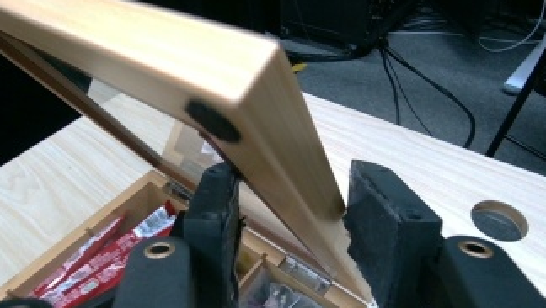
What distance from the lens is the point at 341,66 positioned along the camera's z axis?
1.749 metres

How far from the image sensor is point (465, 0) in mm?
1588

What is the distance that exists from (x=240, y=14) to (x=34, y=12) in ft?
5.838

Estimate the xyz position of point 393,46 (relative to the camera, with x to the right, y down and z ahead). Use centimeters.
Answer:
(59.4, -53.3, 184.1)

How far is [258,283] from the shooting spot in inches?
10.57

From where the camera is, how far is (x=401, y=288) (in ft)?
0.249

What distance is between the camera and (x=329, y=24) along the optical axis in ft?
5.737

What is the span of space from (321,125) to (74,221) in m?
0.322

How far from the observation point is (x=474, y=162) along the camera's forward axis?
42.3 centimetres

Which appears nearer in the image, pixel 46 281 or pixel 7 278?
pixel 46 281

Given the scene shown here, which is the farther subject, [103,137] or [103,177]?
[103,137]

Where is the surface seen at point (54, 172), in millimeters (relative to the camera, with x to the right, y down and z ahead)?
(-286, 24, 468)

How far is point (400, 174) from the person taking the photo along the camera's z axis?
41.9cm

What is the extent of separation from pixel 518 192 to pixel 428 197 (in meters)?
0.091

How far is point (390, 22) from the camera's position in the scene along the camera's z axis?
1.775m

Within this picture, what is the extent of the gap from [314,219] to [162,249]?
3.7cm

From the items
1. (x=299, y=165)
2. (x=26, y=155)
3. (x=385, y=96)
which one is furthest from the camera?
(x=385, y=96)
